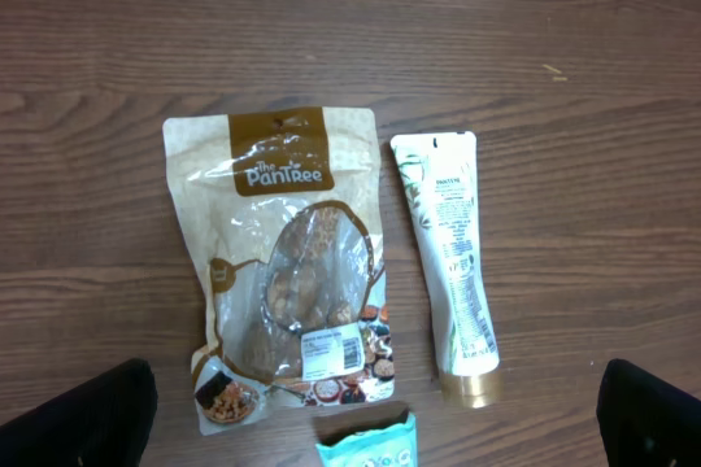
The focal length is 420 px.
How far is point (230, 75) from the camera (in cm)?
31.5
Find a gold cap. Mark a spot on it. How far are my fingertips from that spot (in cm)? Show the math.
Where the fingertips would meet: at (366, 383), depth ≈ 9.5 cm
Gold cap: at (470, 391), depth ≈ 31.1 cm
Ahead = object depth - fingertip depth = 31.1 - 9.5 = 21.6 cm
Right of the fingertips ≈ 7.5 cm
Down from the fingertips ≈ 8.2 cm
Total distance = sqrt(ahead^2 + right^2 + down^2) = sqrt(21.6^2 + 7.5^2 + 8.2^2) = 24.3 cm
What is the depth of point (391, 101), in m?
0.34
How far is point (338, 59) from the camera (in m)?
0.33
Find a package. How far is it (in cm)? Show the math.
Location: (274, 173)
Edge pixels: (269, 113), (293, 405)
Size in the image = sqrt((293 - 269)^2 + (405 - 113)^2) = 293 px
Physical size ≈ 21.5 cm
Depth = focal length * physical size / size in the image = 420 * 21.5 / 293 = 30.8 cm
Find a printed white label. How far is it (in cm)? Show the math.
Location: (332, 345)
Edge pixels: (302, 358), (361, 346)
Size in the image = sqrt((361 - 302)^2 + (358 - 346)^2) = 60 px
Physical size ≈ 4.5 cm
Depth = focal length * physical size / size in the image = 420 * 4.5 / 60 = 31.5 cm
